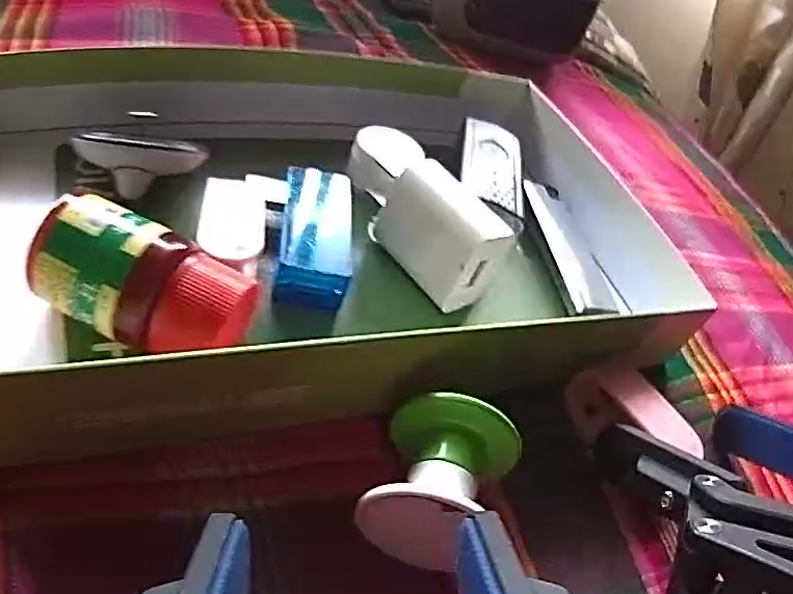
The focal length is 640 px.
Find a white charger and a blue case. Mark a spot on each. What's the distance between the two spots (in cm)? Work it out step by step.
White charger: pixel (445, 238), depth ≈ 19.3 cm
Blue case: pixel (312, 262), depth ≈ 18.2 cm
Difference across the image ≈ 4.1 cm
Depth difference = 19.3 − 18.2 = 1.1 cm
Straight-line distance = √(difference across the image² + depth difference²) = √(4.1² + 1.1²) = 4.2 cm
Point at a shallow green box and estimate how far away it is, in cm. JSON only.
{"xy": [266, 107], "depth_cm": 24.1}
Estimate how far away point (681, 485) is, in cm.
15.0
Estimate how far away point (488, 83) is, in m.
0.27
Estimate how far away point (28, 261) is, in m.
0.14
